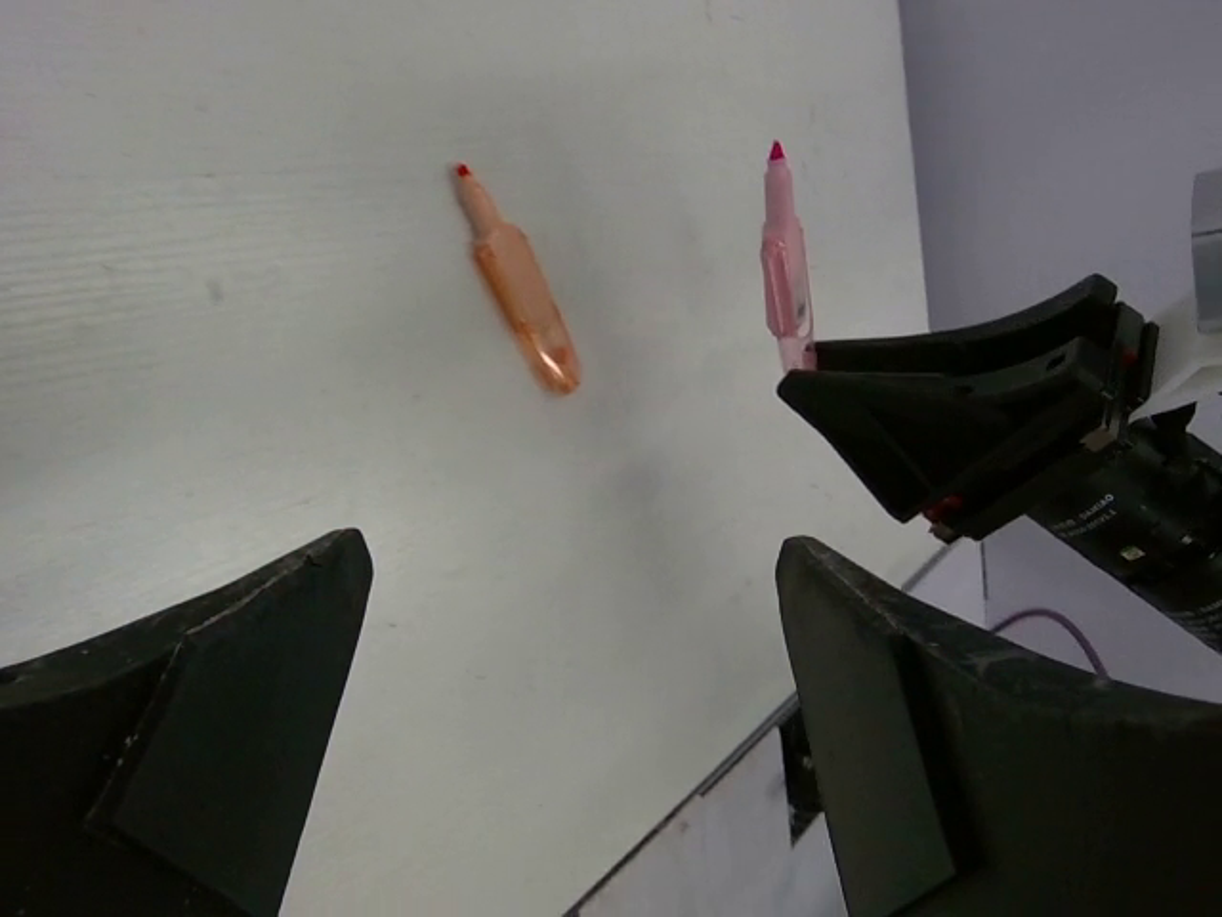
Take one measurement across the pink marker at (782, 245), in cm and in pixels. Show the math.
Actual size ≈ 9.1 cm
Endpoints: (773, 148), (794, 368)
Size in pixels = √((794 − 773)² + (368 − 148)²) = 221 px
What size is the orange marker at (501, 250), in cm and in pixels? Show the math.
Actual size ≈ 11.7 cm
Endpoints: (458, 164), (571, 390)
Size in pixels = √((571 − 458)² + (390 − 164)²) = 253 px
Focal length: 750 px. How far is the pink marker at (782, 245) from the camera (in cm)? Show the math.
Depth = focal length × actual size / size in pixels = 750 × 9.1 / 221 = 30.9 cm
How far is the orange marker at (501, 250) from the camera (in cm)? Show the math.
Depth = focal length × actual size / size in pixels = 750 × 11.7 / 253 = 34.7 cm
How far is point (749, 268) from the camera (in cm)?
49.4
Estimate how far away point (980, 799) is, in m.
0.07
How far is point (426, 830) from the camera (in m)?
0.34
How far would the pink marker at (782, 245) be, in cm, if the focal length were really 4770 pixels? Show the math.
Depth = focal length × actual size / size in pixels = 4770 × 9.1 / 221 = 196.4 cm
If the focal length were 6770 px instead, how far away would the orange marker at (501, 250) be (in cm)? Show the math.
Depth = focal length × actual size / size in pixels = 6770 × 11.7 / 253 = 313.1 cm
